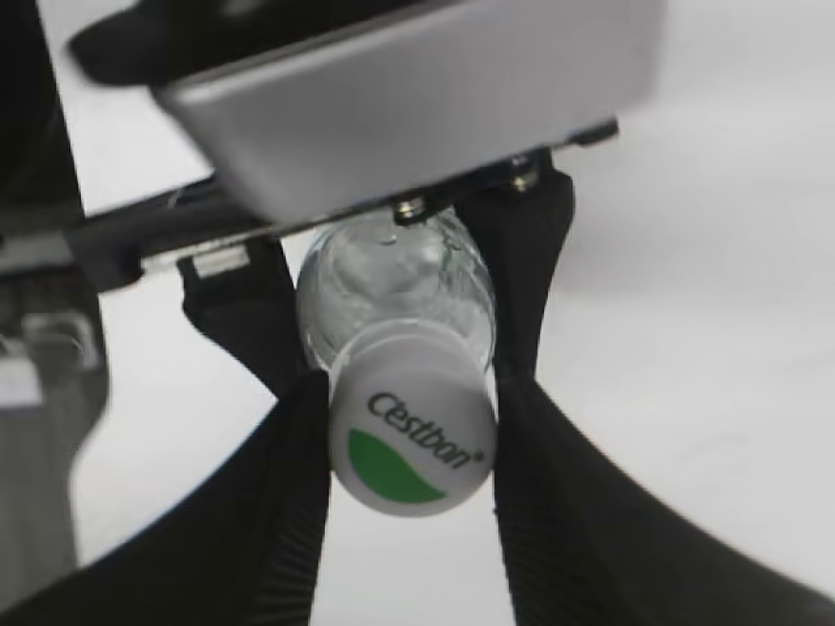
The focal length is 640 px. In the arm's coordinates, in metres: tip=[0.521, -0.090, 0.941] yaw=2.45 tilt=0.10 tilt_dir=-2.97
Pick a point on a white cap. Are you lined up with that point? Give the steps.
White cap: pixel (414, 437)
Spot straight below the gripper: (414, 423)
Gap right in the picture ~ -0.001 m
Gap up in the picture ~ 0.002 m
Picture right, in the arm's axes = (cos(yaw), sin(yaw)) = (cos(2.45), sin(2.45)) = (-0.770, 0.638)
Picture up, in the arm's axes = (-sin(yaw), cos(yaw)) = (-0.638, -0.770)
Move = gap right * picture right + gap up * picture up = -0.001 * (-0.770, 0.638) + 0.002 * (-0.638, -0.770) = (-0.001, -0.002) m
New position = tip + move = (0.521, -0.090) + (-0.001, -0.002) = (0.520, -0.092) m
Length of the move = sqrt((-0.001)**2 + (-0.002)**2) = 0.002 m
Lined up (within 0.02 m)? 0.002 < 0.02, so yes
